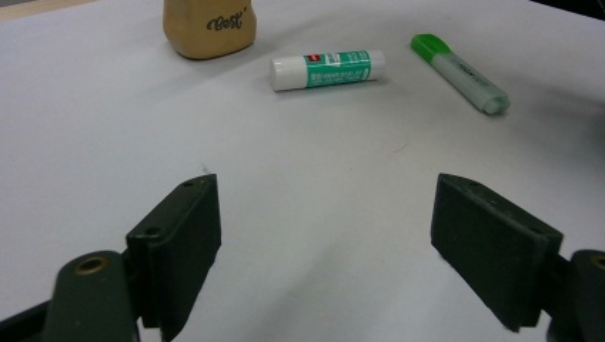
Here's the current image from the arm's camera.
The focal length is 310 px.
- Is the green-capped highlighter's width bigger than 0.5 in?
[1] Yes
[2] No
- 1
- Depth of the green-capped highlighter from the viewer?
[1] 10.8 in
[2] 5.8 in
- 1
